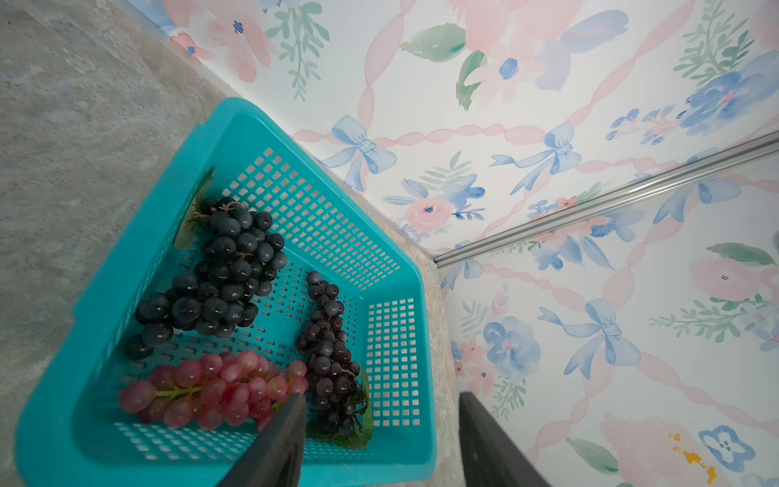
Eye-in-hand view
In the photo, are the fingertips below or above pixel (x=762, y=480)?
above
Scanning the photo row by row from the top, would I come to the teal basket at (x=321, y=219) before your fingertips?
yes
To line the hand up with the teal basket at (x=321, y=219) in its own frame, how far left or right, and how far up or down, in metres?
0.077 metres left and 0.034 metres down
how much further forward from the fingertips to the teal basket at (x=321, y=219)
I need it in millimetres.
253 millimetres
